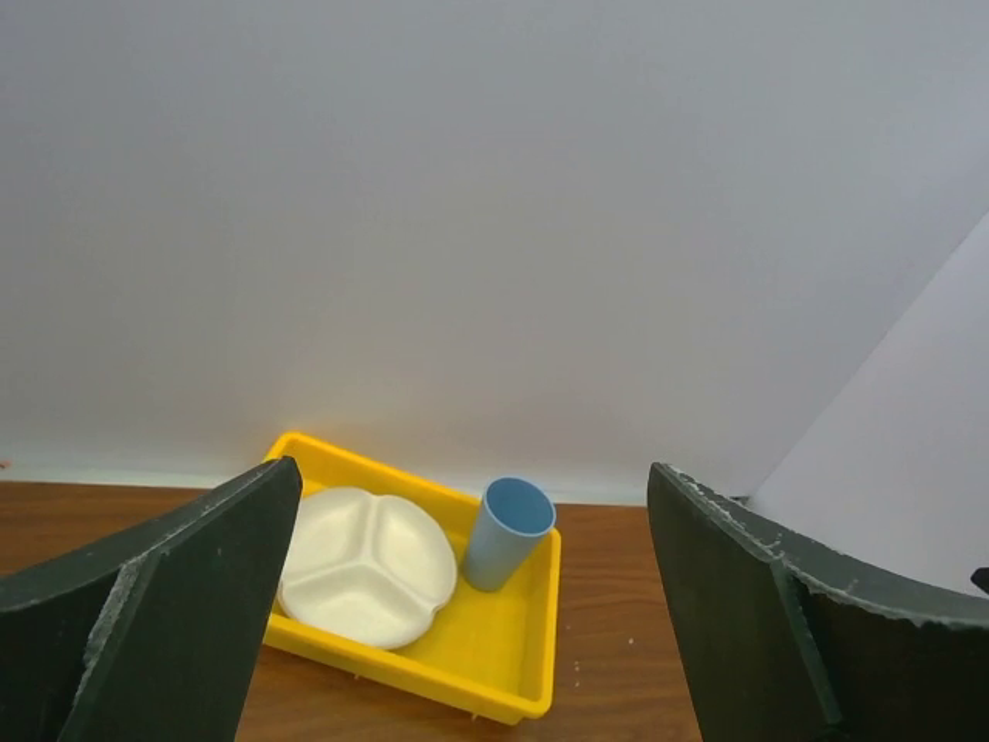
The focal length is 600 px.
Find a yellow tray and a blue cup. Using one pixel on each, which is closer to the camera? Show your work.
Yellow tray: pixel (482, 660), depth ≈ 65.8 cm
Blue cup: pixel (516, 513), depth ≈ 73.0 cm
Compare the depths: 65.8 < 73.0
Closer: yellow tray
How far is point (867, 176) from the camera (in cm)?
73.1
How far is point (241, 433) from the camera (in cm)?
72.8
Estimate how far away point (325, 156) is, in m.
0.557
